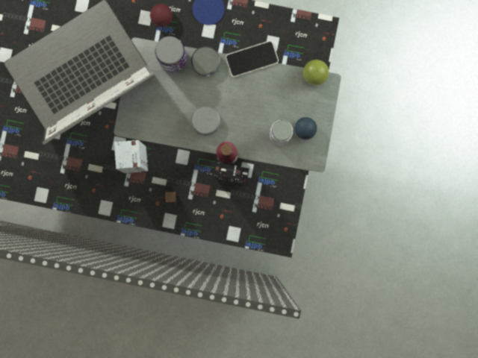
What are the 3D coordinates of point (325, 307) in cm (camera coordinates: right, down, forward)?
(33.1, 49.5, 363.4)

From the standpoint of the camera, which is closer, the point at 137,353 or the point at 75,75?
the point at 75,75

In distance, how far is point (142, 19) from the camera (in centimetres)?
281.0

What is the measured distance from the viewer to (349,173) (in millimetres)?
3660

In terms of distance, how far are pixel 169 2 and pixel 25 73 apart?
1.557 ft

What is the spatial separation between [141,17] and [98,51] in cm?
16.5

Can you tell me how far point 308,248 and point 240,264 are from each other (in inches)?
10.58

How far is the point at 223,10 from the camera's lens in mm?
2807

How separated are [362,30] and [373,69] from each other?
0.161 m

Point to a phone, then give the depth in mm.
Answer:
(252, 59), 2794 mm

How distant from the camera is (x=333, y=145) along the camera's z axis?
3.666 metres

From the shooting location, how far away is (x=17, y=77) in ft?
9.149

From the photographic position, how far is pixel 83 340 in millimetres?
3630

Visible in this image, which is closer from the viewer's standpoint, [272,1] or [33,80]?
[33,80]

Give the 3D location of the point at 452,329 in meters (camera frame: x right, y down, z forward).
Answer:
(0.821, 0.577, 3.630)

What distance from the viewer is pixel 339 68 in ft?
12.076

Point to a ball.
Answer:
[305,128]

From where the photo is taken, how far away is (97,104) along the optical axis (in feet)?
8.599

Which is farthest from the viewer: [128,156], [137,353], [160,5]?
[137,353]
